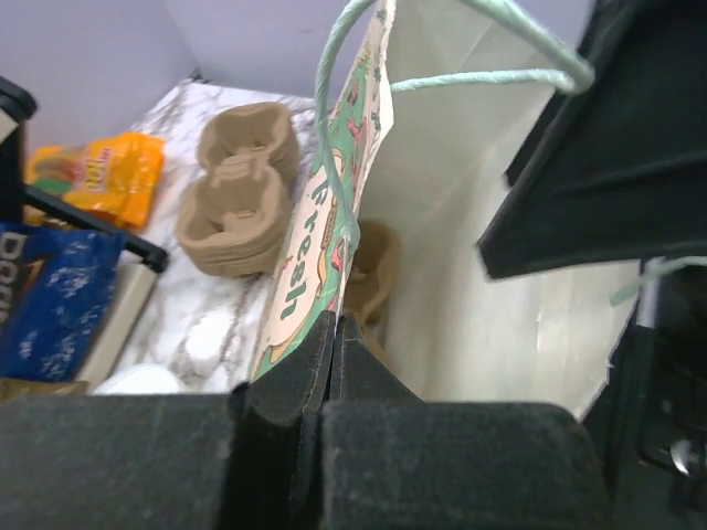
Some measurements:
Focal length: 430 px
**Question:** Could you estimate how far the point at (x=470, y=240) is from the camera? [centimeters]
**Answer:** 32.4 centimetres

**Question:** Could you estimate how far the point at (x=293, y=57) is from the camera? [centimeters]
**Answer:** 67.1 centimetres

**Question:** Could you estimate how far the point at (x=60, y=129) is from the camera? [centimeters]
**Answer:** 61.7 centimetres

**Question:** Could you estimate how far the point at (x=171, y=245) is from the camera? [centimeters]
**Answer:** 52.3 centimetres

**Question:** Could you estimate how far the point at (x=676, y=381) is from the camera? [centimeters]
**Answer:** 33.2 centimetres

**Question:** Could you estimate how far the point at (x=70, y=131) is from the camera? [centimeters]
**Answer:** 62.9 centimetres

